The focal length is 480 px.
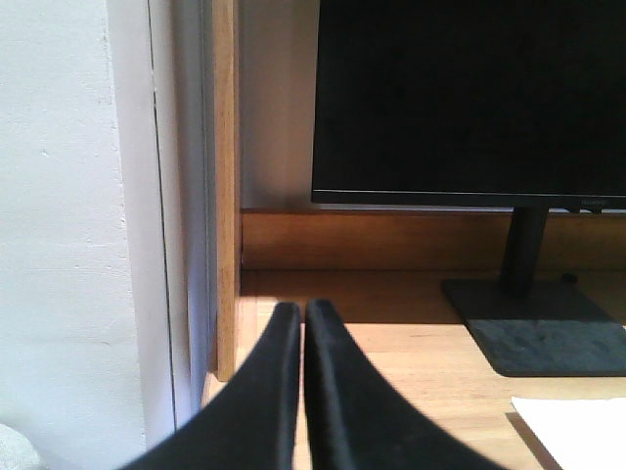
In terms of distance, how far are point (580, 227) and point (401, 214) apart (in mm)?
251

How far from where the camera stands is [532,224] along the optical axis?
1.840ft

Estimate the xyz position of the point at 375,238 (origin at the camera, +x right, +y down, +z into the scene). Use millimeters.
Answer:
(100, 33, 643)

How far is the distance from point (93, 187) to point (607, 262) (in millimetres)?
677

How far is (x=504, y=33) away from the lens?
0.40 meters

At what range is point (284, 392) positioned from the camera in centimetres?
7.8

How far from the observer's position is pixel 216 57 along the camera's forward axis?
1.115ft

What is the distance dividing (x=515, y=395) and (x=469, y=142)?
0.23m

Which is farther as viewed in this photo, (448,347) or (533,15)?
(448,347)

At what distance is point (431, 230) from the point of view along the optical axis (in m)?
0.65

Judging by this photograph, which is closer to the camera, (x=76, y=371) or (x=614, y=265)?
(x=76, y=371)

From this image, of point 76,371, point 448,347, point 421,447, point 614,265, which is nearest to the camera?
point 421,447

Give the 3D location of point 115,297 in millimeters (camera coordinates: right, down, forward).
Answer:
(-149, 68, 393)

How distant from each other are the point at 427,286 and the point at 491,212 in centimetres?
13.4

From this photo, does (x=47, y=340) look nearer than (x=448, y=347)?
Yes

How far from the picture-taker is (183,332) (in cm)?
45.8

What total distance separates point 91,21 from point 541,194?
400 millimetres

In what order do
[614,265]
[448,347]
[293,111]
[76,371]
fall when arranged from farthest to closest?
[614,265] > [293,111] > [448,347] > [76,371]

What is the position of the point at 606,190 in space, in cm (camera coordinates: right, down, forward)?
(28.6, -2.2, 45.2)

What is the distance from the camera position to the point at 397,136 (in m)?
0.43

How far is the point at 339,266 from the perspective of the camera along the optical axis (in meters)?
0.65

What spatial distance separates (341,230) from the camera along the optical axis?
2.084 feet

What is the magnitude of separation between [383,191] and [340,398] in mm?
376
